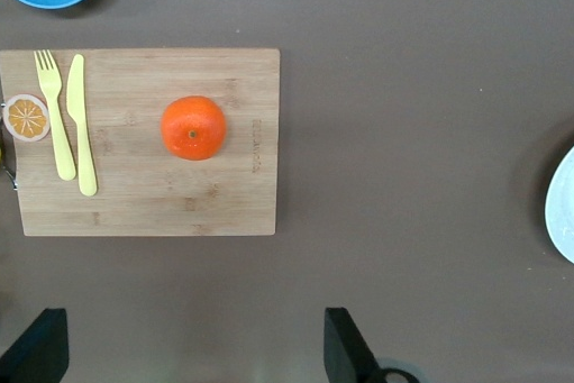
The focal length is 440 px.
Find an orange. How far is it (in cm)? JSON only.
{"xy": [192, 120], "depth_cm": 47.2}
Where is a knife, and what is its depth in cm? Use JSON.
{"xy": [75, 83], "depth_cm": 51.0}
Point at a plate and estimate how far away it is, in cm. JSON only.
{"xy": [564, 190], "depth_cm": 55.5}
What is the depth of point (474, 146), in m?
0.552
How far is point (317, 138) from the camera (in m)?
0.547
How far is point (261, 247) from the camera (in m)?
0.588
